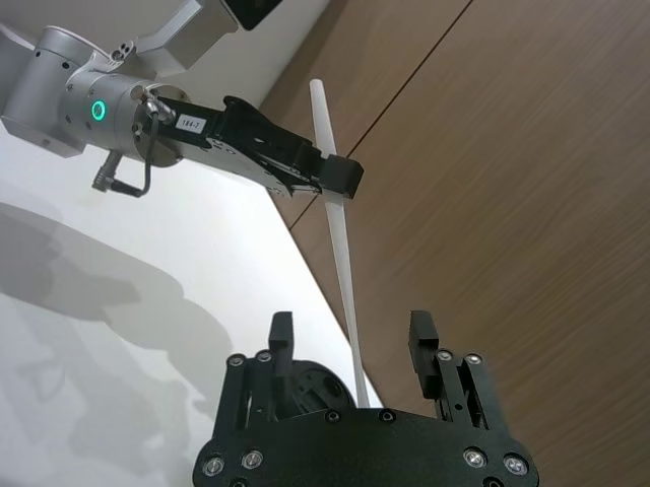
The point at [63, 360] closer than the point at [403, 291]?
Yes
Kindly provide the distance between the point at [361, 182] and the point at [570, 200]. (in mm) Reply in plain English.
The real-world distance between the point at [361, 182] and the point at [570, 200] is approximately 325 mm.
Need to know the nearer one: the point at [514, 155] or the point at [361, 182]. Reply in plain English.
The nearer to the camera, of the point at [514, 155] and the point at [361, 182], is the point at [514, 155].
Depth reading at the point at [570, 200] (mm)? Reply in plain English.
The depth of the point at [570, 200] is 436 mm.
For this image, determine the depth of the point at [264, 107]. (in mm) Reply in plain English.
The estimated depth of the point at [264, 107] from the camera is 938 mm.
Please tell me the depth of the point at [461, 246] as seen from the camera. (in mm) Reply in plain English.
The point at [461, 246] sits 522 mm from the camera.
